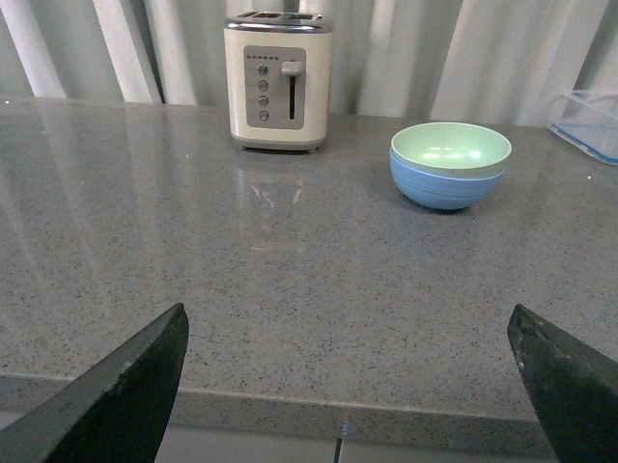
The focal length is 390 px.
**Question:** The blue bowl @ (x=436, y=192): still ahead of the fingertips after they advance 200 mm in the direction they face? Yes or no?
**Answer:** yes

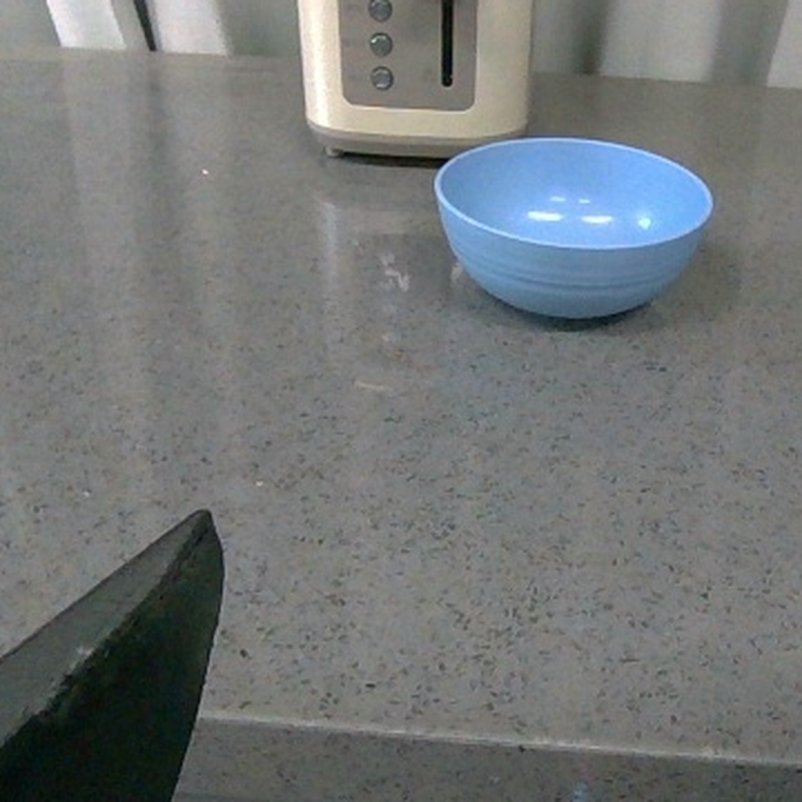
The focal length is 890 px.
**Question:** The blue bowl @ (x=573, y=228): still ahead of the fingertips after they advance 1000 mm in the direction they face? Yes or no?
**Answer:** no

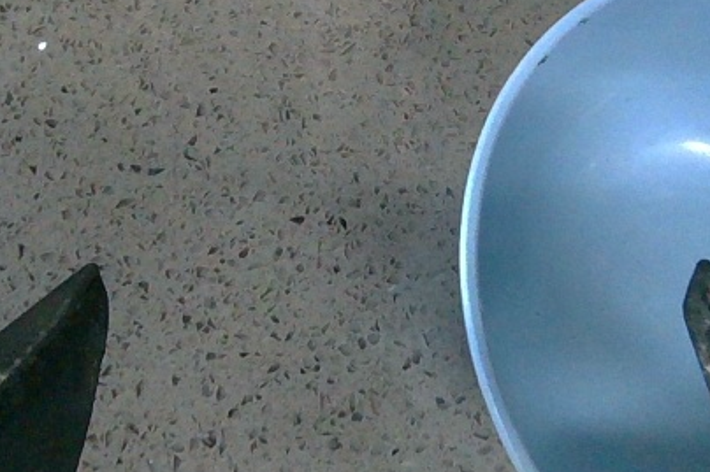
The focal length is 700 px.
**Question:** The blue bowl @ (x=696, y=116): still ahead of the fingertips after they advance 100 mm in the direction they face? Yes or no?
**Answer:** no

